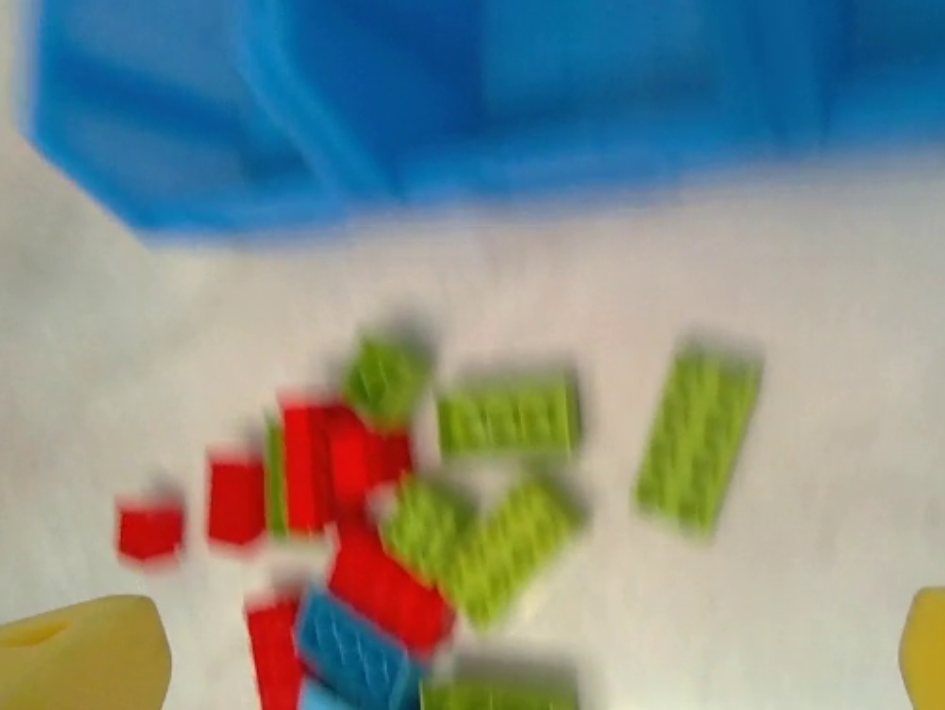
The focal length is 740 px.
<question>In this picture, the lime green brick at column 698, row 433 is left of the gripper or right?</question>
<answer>Right, as far as I can tell.</answer>
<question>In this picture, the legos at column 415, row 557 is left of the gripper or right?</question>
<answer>Left, as far as I can tell.</answer>
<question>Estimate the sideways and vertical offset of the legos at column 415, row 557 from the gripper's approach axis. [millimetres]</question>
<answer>Move 47 mm left and 148 mm down.</answer>
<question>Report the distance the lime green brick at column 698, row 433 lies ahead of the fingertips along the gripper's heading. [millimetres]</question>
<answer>Estimated 165 mm.</answer>
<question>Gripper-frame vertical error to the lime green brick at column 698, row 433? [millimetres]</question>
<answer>Move the gripper 76 mm down.</answer>
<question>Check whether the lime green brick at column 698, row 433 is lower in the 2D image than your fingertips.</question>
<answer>No.</answer>
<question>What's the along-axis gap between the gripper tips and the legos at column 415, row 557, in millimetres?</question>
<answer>The legos at column 415, row 557 is 178 mm ahead.</answer>
